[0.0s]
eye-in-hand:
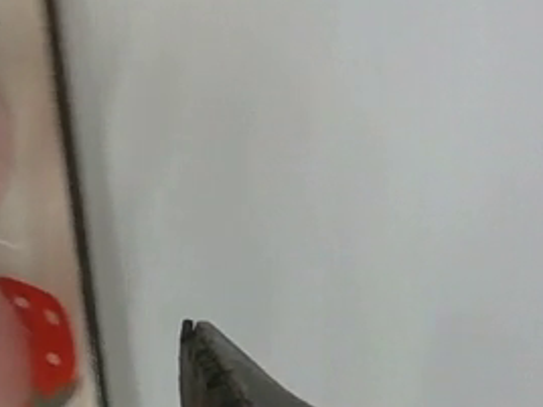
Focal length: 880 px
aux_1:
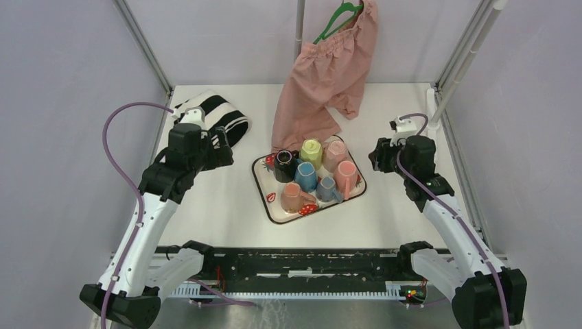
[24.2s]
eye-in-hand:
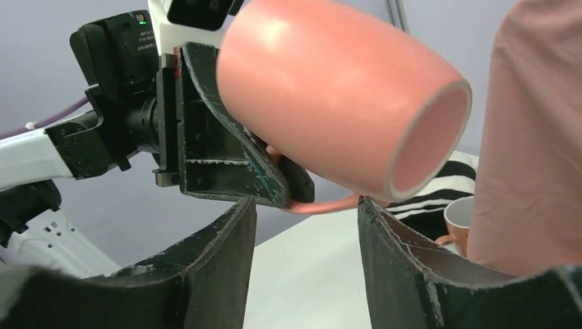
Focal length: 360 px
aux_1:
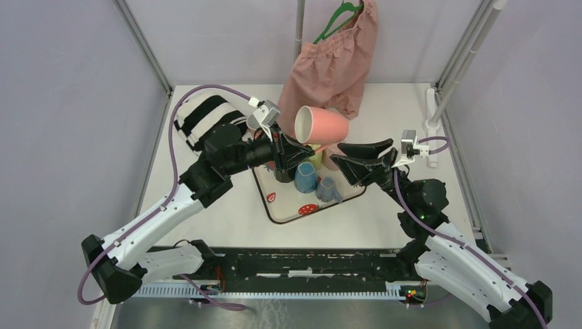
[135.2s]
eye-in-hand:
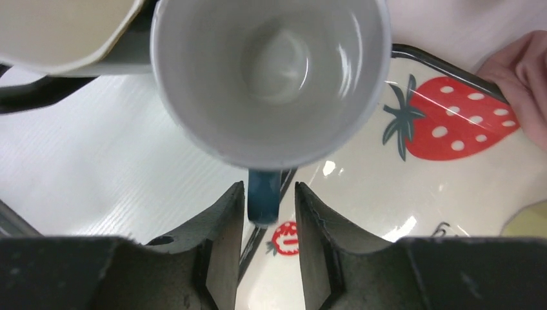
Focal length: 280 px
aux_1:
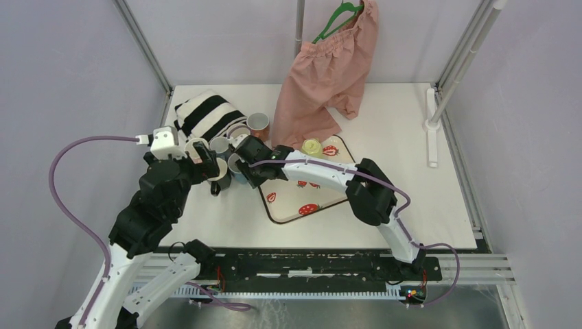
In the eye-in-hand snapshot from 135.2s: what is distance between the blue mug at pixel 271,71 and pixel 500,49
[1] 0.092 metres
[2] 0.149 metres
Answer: [2] 0.149 metres
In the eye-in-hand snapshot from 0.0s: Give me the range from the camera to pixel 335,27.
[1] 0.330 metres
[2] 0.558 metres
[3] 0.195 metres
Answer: [1] 0.330 metres
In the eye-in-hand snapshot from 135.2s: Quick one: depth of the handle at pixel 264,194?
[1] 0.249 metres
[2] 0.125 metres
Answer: [2] 0.125 metres
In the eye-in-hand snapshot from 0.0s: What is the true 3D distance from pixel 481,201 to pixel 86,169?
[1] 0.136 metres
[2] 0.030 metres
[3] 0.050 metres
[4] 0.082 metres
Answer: [1] 0.136 metres
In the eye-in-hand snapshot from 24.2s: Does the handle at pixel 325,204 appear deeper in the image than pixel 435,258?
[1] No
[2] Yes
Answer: [2] Yes
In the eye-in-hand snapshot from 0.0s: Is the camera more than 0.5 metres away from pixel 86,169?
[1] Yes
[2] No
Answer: [2] No
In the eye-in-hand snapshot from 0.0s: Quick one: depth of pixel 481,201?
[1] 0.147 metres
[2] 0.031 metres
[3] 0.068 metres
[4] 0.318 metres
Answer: [4] 0.318 metres
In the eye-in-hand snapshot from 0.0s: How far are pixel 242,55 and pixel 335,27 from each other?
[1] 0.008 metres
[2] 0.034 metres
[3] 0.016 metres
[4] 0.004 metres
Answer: [2] 0.034 metres
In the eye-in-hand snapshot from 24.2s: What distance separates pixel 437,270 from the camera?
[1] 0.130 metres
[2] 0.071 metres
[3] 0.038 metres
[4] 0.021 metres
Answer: [2] 0.071 metres
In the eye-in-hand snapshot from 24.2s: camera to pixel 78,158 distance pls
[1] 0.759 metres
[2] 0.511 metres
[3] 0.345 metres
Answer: [3] 0.345 metres
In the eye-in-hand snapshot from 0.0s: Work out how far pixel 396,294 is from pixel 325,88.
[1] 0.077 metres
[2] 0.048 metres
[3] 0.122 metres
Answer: [1] 0.077 metres
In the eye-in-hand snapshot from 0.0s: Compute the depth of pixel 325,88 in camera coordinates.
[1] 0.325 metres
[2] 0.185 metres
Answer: [1] 0.325 metres
